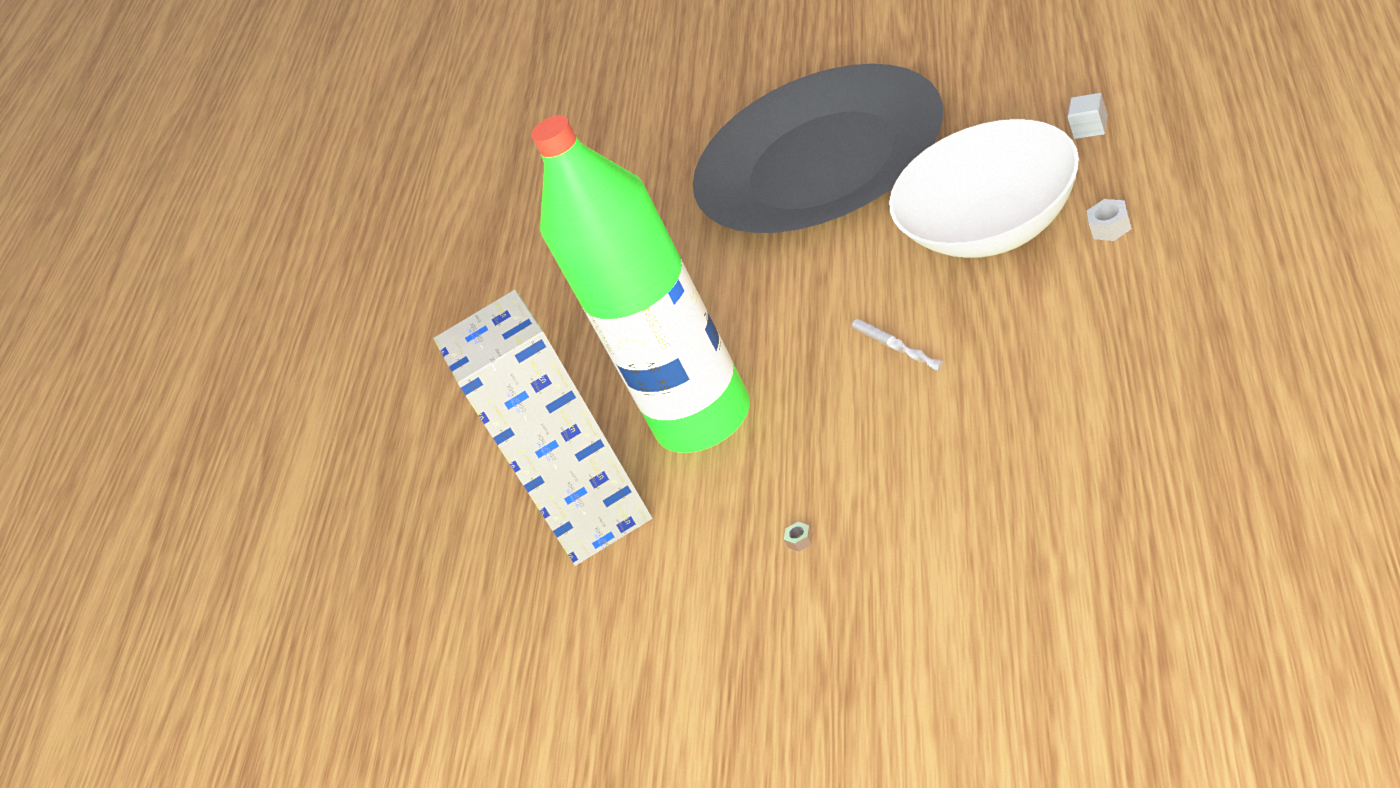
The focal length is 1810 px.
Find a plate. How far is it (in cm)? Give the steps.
Pixel: (817, 148)
Edges: (699, 207), (936, 89)
Apparent size = √((936 − 699)² + (207 − 89)²) = 265 px
Real size ≈ 25.3 cm
Distance from the camera = focal length × real size / apparent size = 1810 × 25.3 / 265 = 172.8 cm
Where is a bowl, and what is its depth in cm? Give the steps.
Pixel: (985, 188)
Edges: (897, 225), (1077, 153)
Apparent size = √((1077 − 897)² + (225 − 153)²) = 194 px
Real size ≈ 16.4 cm
Distance from the camera = focal length × real size / apparent size = 1810 × 16.4 / 194 = 153.0 cm
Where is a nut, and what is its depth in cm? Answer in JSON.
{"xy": [796, 532], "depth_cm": 139.1}
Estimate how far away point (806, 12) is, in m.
1.958
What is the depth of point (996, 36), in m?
1.785
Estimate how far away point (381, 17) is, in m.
2.360
